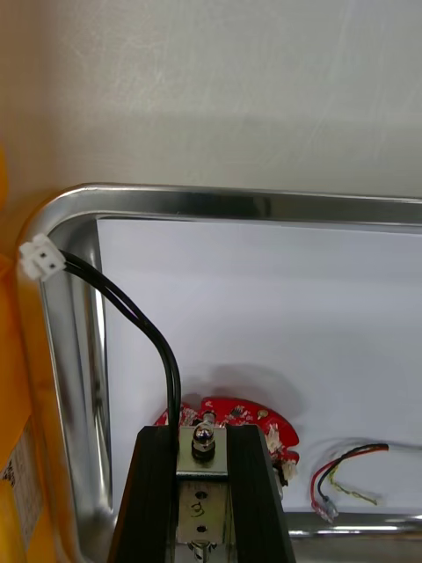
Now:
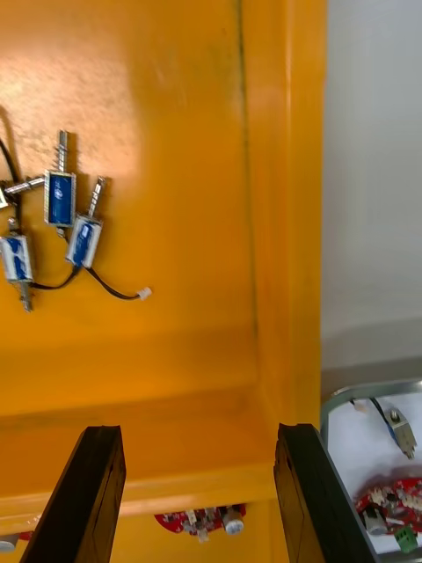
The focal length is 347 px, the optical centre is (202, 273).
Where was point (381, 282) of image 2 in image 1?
[185, 28]
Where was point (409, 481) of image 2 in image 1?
[222, 403]
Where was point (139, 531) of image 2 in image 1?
out of view
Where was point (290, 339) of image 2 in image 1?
out of view
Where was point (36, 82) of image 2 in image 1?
out of view
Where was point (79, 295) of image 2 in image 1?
out of view
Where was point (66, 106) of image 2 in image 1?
out of view
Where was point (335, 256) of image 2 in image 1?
out of view
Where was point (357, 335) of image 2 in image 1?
[145, 131]
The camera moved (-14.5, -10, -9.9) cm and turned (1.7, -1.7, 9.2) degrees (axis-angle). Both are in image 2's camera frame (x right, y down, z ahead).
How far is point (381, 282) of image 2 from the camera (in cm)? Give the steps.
In image 1: (185, 28)
Lens distortion: small
With the camera's turn undone = (185, 28) rotated by (-1.7, 1.7, -9.2) degrees = (158, 49)
Parallax in y = 49 − 282 = -233 px
Pixels from centre = 49 − 273 = -224 px
Depth = (focal length × move down − pixels from centre × move ahead) / parallax = (347 × (-10) − (-224) × (-9.9)) / (-233) = (-3470 − 2217.6) / (-233) = -5687.6 / (-233) = 24.4 cm
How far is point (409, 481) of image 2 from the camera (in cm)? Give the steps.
In image 1: (222, 403)
Lens distortion: small
With the camera's turn undone = (222, 403) rotated by (-1.7, 1.7, -9.2) degrees = (254, 409)
Parallax in x = 254 − 409 = -155 px
Pixels from centre = 254 − 202 = 52 px
Depth = (focal length × move right − pixels from centre × move ahead) / parallax = (347 × (-14.5) − 52 × (-9.9)) / (-155) = (-5031.5 − (-514.8)) / (-155) = -4516.7 / (-155) = 29.1 cm
